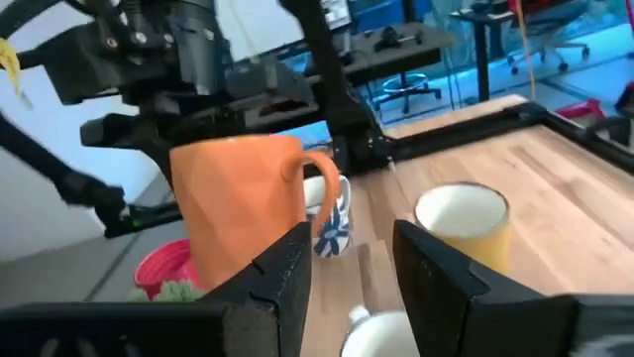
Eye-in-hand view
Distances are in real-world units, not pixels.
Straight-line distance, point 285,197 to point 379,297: 28.0 centimetres.
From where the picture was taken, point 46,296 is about 214.9 centimetres away.
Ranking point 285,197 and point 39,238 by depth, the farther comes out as point 39,238.
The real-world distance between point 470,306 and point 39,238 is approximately 348.6 centimetres.
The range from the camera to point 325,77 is 57.7 centimetres.
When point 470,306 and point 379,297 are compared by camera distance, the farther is point 379,297.
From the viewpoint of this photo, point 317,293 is 44.7 centimetres away.
